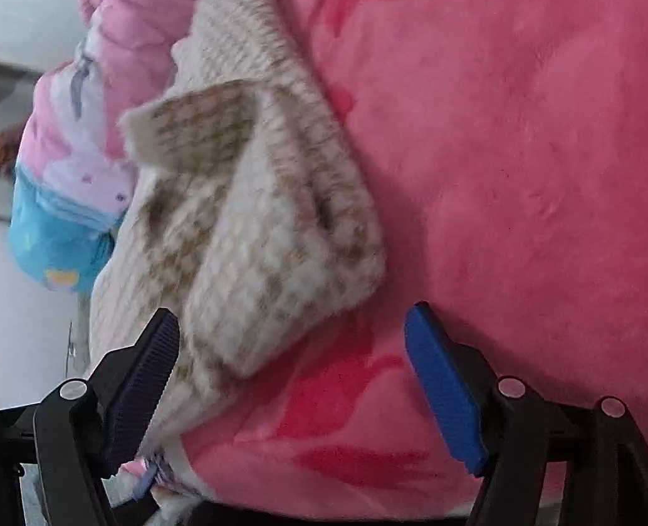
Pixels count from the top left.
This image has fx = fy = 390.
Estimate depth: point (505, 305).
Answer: 97 mm
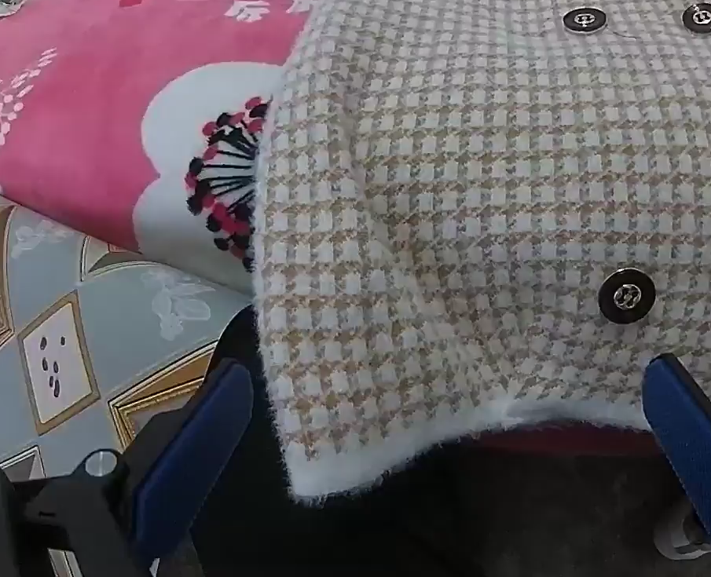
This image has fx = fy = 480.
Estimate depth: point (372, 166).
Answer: 245 mm
